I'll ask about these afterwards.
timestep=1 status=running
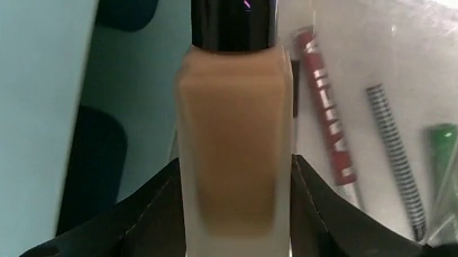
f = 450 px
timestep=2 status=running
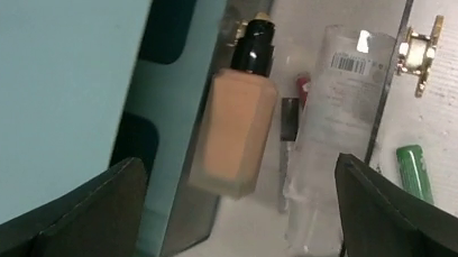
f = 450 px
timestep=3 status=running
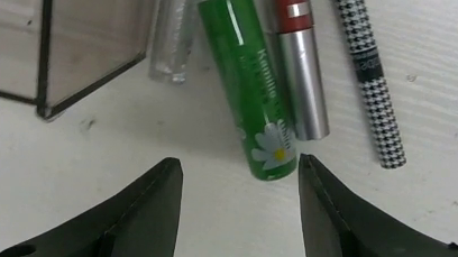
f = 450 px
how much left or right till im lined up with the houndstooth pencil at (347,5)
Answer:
right: 3.7 cm
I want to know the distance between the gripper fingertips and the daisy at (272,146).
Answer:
1.4 cm
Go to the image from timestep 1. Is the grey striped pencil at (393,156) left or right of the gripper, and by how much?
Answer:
right: 8.5 cm
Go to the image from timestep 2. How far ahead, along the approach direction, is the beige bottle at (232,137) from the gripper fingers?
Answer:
6.8 cm
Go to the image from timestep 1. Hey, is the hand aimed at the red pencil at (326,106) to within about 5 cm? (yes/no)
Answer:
no
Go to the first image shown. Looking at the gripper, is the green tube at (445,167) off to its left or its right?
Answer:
right
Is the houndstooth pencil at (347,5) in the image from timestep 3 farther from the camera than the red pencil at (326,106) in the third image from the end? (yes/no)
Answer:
no
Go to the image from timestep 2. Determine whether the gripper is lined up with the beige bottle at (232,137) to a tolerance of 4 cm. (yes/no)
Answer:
no
